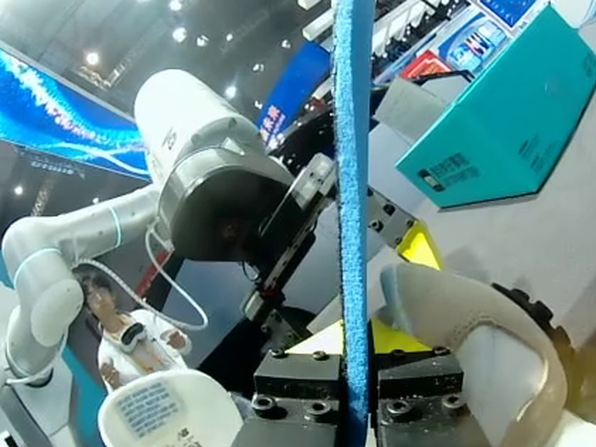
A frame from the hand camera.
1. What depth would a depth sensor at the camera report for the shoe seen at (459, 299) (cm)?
9.1 cm.
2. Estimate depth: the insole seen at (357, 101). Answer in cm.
6.9 cm.
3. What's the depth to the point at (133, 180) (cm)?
571.5 cm.
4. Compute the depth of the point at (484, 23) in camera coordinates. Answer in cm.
482.0 cm.
